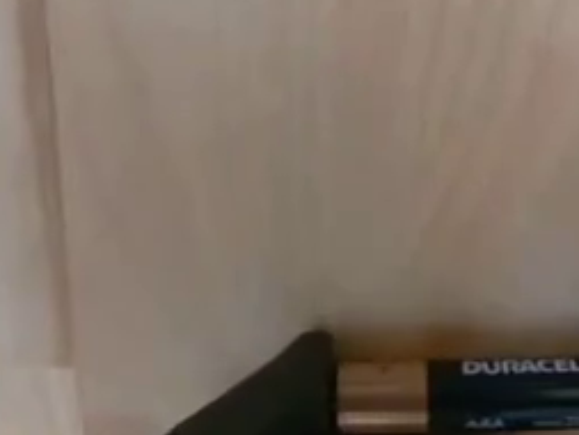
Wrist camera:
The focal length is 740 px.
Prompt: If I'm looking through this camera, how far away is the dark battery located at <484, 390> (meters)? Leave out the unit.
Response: 0.097

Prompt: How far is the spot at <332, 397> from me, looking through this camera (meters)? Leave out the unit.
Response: 0.101

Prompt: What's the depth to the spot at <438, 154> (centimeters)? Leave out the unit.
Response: 9.0

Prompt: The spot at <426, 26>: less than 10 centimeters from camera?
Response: Yes.

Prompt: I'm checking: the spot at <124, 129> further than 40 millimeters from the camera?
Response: Yes.

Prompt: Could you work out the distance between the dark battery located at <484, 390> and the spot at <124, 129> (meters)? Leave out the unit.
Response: 0.057

